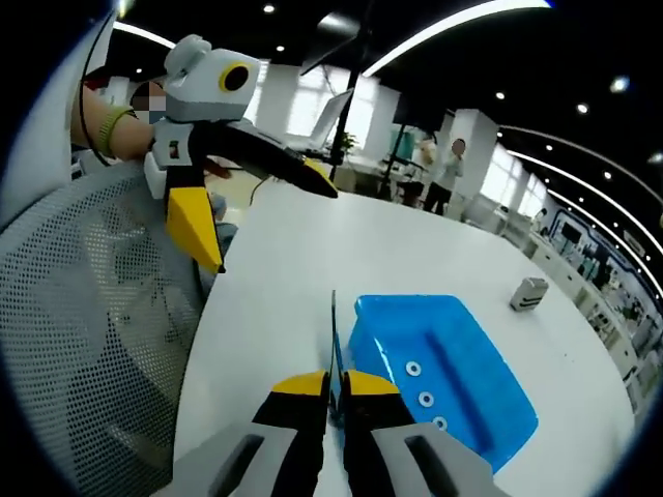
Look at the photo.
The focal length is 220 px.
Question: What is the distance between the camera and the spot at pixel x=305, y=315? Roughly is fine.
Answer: 8 in from the camera.

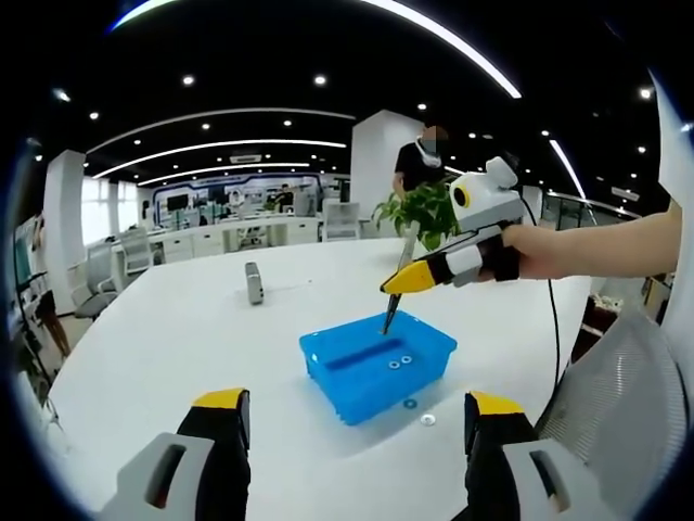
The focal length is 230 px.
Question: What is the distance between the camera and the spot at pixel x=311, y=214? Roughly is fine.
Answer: 128 in from the camera.

